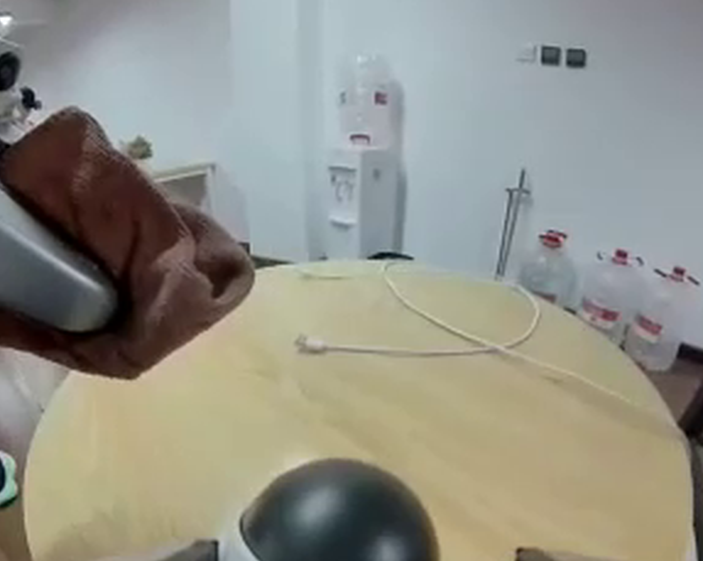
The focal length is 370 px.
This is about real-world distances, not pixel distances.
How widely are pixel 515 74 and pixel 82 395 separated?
6.449 ft

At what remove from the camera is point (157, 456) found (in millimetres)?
237

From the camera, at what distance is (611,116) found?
4.790 feet

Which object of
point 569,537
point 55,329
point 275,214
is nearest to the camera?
point 55,329

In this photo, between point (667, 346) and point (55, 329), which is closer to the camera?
point (55, 329)

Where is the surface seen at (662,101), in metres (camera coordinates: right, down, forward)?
(1.336, -0.853, 1.322)

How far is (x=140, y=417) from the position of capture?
0.901 ft

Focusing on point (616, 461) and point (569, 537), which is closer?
point (569, 537)

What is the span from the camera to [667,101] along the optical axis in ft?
4.297

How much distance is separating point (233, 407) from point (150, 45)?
3210 mm

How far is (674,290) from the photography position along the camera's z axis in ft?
4.597

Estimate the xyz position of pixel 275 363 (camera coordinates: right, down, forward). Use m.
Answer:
(-0.074, 0.078, 0.347)

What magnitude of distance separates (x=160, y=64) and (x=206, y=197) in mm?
1077

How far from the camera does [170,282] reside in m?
0.120

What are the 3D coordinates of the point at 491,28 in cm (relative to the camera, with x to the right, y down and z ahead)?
(62.6, -119.5, 157.1)

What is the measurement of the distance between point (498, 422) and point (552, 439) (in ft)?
0.148

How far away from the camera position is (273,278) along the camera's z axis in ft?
1.773

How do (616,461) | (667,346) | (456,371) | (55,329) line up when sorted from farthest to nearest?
(667,346) > (456,371) > (616,461) > (55,329)

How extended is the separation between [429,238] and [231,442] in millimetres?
1943

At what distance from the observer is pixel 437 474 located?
22.7cm

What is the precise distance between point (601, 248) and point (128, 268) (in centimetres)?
202.6

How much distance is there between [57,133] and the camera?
0.384 feet

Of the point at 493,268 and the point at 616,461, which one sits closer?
the point at 616,461
